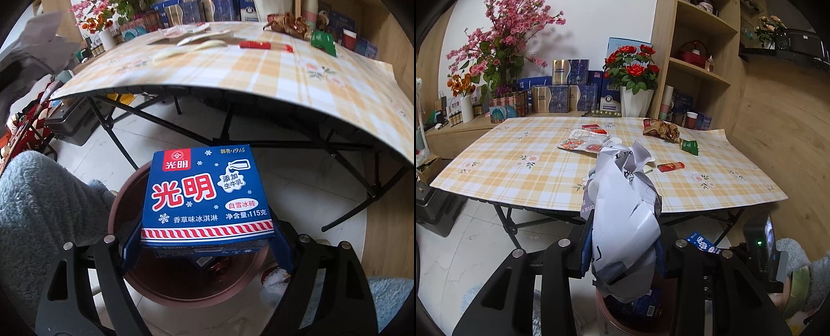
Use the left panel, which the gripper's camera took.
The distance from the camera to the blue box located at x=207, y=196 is 10.2cm.
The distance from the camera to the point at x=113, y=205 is 23.8cm.
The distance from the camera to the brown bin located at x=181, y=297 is 17.1cm.
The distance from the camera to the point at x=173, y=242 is 8.3cm.
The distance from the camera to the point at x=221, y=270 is 33.5cm.
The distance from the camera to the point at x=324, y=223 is 45.9cm.
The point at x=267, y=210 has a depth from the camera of 9.3cm.
